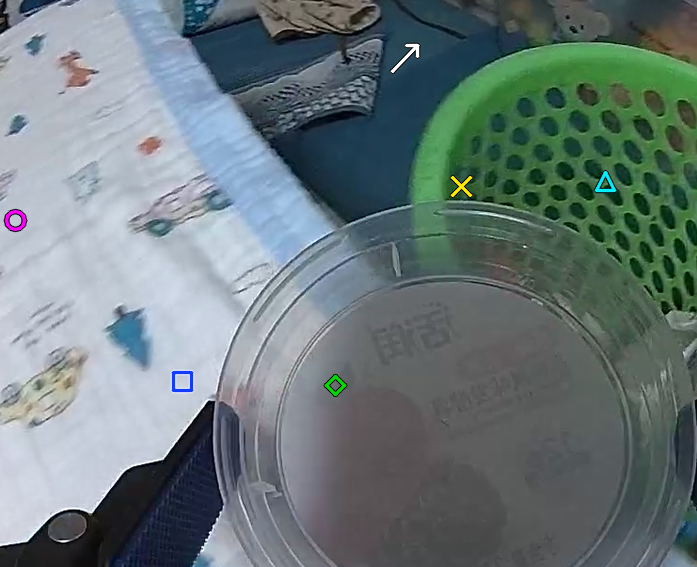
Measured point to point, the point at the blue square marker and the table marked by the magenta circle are 14.3 cm apart.
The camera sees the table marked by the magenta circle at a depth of 26.9 cm.
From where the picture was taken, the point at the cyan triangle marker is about 36.2 cm away.
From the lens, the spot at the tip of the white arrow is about 82.7 cm away.
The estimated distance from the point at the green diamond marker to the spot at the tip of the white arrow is 81.1 cm.
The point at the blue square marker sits 21.3 cm from the camera.
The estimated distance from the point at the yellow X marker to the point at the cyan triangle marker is 15.3 cm.
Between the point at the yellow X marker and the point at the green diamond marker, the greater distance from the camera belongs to the point at the yellow X marker.
